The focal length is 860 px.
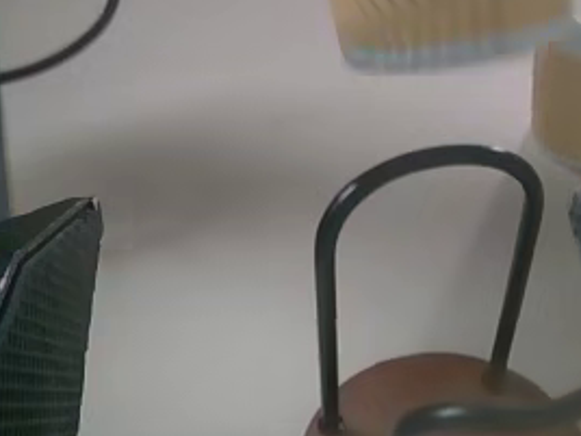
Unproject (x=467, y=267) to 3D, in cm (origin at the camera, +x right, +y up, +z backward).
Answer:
(7.4, -2.1, -36.7)

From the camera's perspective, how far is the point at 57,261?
3.46 inches

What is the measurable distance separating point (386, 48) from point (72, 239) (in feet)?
0.329

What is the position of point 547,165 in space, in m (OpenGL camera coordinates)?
(0.120, 0.025, -0.405)

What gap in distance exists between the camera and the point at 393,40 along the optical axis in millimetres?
175

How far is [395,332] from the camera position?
0.346 metres

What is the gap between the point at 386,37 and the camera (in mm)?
175

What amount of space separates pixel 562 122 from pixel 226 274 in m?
0.166

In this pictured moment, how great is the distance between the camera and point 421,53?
0.173 metres

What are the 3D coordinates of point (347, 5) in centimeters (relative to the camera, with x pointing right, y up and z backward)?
(1.2, 4.5, -18.0)

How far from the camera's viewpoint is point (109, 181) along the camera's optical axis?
0.407 m

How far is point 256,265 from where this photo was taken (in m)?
0.372

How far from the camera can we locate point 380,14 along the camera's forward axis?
17.4 centimetres

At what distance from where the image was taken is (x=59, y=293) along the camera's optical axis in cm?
8.8
